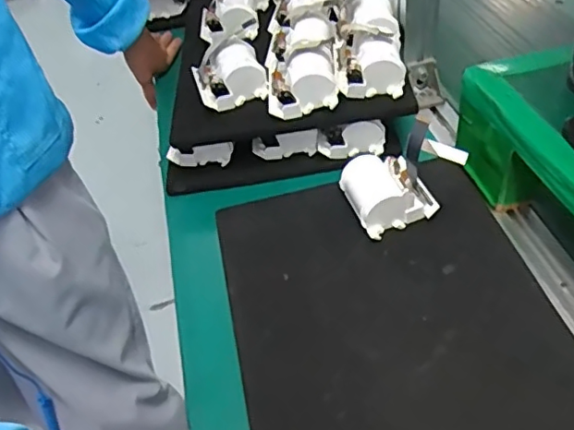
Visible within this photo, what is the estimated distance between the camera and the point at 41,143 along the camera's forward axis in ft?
1.970

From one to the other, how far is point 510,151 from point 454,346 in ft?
0.570

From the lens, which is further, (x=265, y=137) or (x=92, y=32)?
(x=92, y=32)

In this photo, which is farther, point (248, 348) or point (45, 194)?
point (45, 194)

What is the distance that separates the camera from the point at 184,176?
0.625m

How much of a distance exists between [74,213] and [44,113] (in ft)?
0.379

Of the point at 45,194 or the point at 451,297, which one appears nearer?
the point at 451,297

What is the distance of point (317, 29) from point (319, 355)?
371 mm

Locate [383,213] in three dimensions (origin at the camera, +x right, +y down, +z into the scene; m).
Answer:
(0.087, -0.001, 0.513)

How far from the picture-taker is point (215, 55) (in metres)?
0.612

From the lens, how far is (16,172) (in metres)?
0.569

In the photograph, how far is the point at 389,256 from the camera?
49.9cm

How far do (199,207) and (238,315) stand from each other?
15.7 centimetres

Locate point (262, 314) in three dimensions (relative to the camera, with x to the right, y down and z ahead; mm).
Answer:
(-20, 83, 474)

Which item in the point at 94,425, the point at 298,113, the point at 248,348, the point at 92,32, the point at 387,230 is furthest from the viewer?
the point at 94,425

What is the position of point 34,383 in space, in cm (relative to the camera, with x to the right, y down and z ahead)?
(-31.5, 21.1, 72.0)

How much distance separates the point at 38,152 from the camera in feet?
1.963

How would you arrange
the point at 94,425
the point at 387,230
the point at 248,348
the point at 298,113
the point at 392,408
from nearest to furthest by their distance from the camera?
the point at 392,408, the point at 248,348, the point at 387,230, the point at 298,113, the point at 94,425

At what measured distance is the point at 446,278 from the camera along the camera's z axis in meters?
0.475

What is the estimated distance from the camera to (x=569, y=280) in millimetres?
481

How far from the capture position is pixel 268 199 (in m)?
0.583

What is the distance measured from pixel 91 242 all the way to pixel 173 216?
6.12 inches

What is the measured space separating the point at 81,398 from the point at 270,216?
15.55 inches
